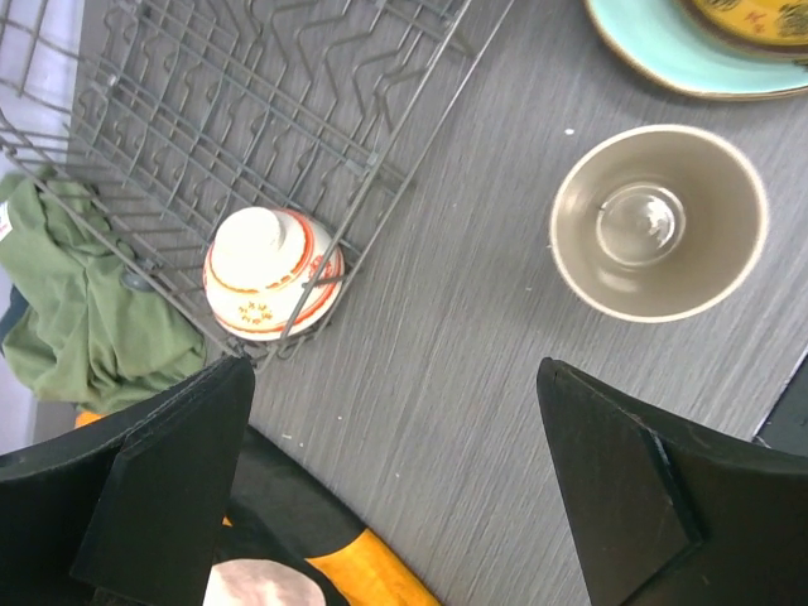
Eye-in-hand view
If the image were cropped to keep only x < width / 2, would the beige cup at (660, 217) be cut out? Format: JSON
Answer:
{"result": "yes"}
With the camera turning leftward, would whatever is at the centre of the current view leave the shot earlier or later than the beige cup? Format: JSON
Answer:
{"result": "later"}
